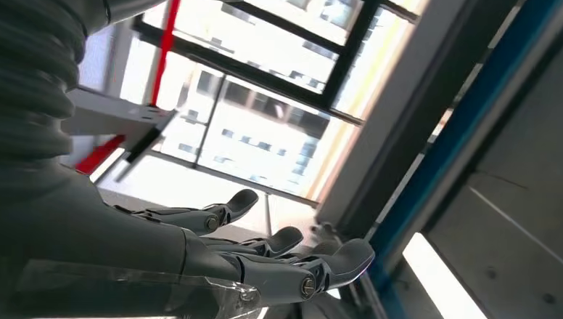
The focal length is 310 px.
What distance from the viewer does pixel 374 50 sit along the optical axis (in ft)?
11.76

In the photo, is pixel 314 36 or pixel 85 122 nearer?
pixel 85 122

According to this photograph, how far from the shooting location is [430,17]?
9.973ft

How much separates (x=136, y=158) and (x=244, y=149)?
268.0cm

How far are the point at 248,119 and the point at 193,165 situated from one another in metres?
0.93

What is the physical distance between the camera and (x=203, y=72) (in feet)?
11.72

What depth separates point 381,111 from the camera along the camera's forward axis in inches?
133.70

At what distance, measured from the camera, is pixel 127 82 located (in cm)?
339.2

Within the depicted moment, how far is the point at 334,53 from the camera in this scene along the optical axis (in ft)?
11.58

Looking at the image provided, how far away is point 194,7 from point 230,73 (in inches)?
29.47

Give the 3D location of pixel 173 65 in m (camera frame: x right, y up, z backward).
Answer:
(-1.223, 1.064, -3.557)

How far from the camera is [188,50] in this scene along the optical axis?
3421 mm

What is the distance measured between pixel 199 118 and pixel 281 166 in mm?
1197

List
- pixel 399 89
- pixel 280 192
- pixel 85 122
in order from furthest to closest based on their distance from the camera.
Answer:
pixel 280 192 → pixel 399 89 → pixel 85 122

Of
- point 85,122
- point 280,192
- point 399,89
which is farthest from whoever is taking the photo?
point 280,192

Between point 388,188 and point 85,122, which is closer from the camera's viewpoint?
point 85,122

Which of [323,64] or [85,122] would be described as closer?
[85,122]

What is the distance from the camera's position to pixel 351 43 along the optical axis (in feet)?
11.39

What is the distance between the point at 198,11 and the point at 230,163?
1.77 meters

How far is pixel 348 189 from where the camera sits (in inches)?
147.67

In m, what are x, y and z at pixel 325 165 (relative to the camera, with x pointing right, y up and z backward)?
(0.584, -0.079, -4.147)

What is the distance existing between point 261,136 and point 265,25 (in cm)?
126.7

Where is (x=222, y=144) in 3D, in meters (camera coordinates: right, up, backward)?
(-0.739, 0.180, -3.935)
